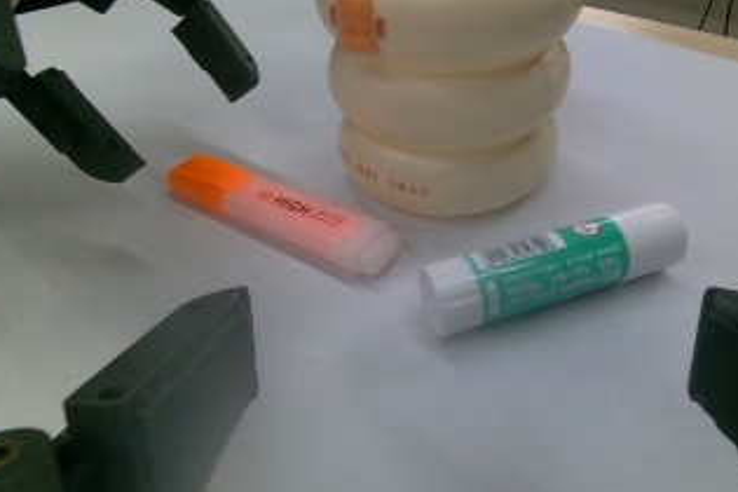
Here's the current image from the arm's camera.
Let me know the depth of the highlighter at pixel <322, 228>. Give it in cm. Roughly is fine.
20 centimetres
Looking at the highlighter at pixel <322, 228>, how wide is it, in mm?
23 millimetres
